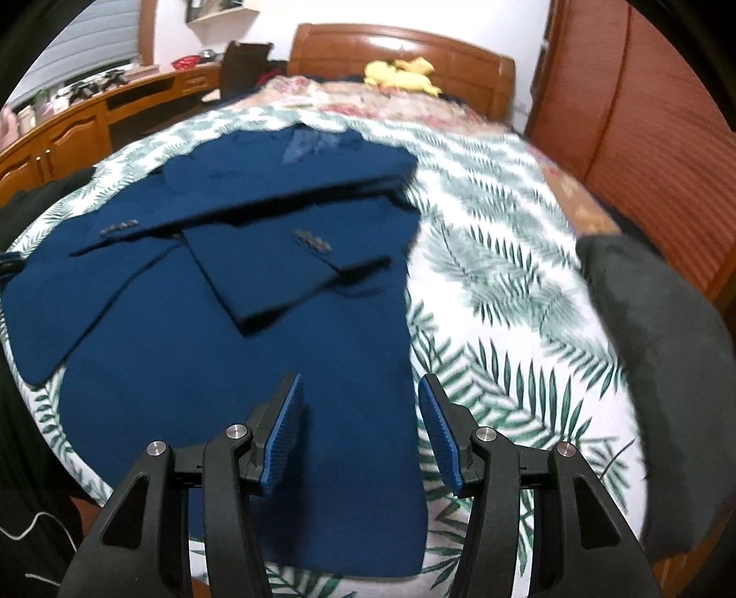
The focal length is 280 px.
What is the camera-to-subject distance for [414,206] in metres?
0.33

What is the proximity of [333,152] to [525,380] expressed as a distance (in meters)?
0.47

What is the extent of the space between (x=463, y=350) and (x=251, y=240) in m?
0.21

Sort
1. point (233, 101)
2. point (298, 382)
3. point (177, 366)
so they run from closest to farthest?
1. point (298, 382)
2. point (177, 366)
3. point (233, 101)

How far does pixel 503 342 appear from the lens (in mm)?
212

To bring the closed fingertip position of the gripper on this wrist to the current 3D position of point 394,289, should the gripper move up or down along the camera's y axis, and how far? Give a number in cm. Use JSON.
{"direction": "up", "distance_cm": 5.0}

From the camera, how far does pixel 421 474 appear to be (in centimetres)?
11.8

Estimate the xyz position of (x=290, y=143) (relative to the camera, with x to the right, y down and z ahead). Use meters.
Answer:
(-0.147, -0.339, 0.504)

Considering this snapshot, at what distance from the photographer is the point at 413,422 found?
0.14 meters

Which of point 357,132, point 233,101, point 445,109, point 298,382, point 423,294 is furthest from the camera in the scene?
point 445,109

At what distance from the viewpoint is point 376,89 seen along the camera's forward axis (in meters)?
1.23

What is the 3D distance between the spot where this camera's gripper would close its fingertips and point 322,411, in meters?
0.03

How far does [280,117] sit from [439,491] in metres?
0.92

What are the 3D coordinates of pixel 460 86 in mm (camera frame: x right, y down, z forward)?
(626, -1393, 1304)

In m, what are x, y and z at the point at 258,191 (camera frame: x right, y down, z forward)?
(-0.114, -0.128, 0.282)

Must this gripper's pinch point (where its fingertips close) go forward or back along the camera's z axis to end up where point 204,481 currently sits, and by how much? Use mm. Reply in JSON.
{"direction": "back", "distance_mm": 76}

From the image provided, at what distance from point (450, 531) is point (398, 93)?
5.582 ft

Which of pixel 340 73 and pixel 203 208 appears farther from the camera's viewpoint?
pixel 340 73

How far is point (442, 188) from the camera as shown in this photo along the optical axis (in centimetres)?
42.1

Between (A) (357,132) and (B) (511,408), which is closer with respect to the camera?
(B) (511,408)

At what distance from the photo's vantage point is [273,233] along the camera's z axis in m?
0.26

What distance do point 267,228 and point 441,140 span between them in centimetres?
63.2

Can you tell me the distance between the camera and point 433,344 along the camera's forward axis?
198 millimetres

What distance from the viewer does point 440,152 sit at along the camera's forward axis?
57.6 centimetres

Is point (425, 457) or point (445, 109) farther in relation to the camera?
point (445, 109)

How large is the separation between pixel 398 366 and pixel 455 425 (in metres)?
0.08

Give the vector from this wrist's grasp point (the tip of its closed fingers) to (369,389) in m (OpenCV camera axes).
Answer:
(0.003, 0.009, 0.023)
